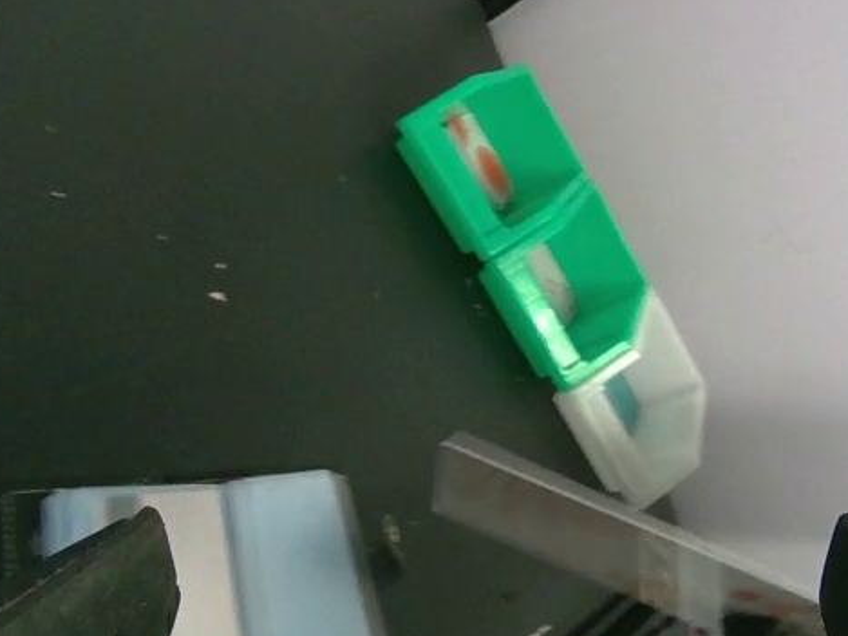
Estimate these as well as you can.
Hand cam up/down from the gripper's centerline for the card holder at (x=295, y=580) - down
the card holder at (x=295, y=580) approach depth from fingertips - 14.8 cm
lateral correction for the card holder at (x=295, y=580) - left
